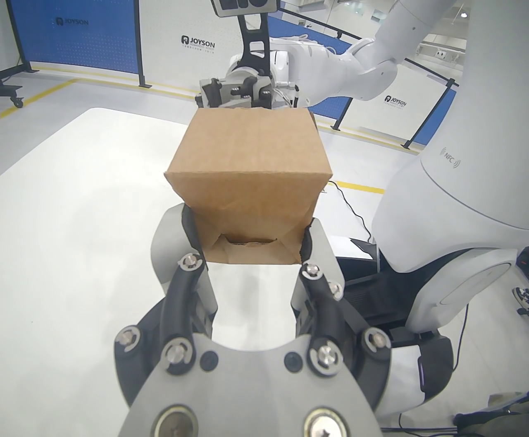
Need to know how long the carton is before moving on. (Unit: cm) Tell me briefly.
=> Best guess, 10.7 cm.
